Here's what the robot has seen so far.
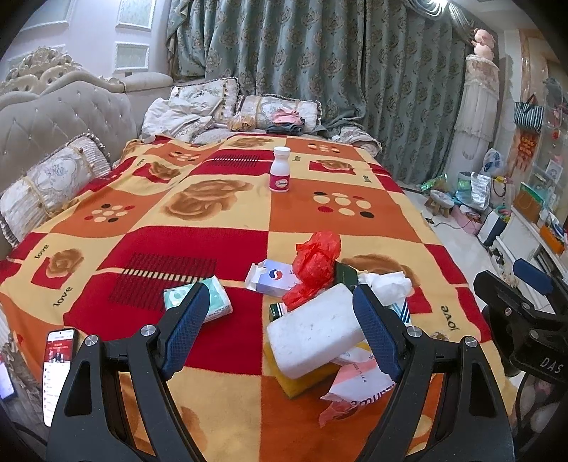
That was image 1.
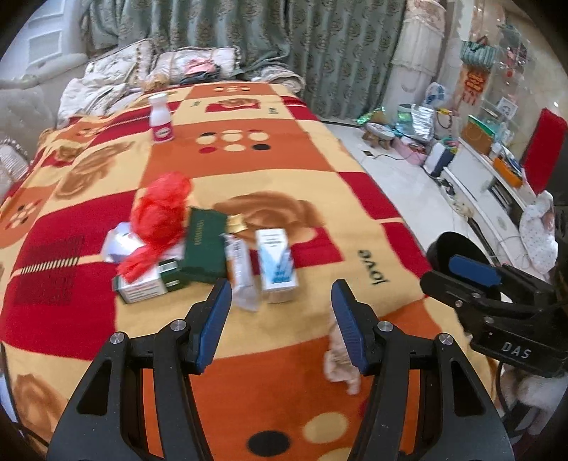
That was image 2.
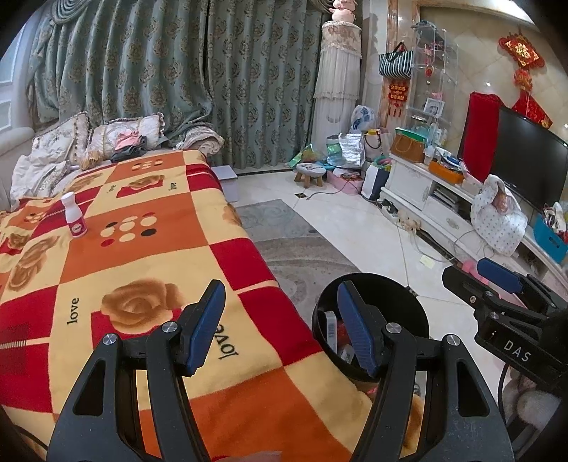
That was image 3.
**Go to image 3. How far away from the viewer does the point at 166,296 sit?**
0.283 m.

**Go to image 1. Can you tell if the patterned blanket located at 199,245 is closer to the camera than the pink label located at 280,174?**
Yes.

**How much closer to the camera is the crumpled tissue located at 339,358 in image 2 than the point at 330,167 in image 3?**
1.825 m.

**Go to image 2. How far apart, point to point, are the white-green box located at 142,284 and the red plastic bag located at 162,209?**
0.074 m.

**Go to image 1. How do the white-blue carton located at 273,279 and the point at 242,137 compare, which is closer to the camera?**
The white-blue carton located at 273,279.

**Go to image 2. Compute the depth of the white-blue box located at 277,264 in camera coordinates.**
0.199 m.

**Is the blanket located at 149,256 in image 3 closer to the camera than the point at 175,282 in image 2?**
No.

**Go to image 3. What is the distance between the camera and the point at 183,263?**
0.344 m.

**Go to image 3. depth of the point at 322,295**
0.333 m.

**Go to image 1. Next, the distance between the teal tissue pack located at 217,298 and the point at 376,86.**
2.164 m.

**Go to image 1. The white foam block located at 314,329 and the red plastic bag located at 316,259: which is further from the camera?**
The red plastic bag.

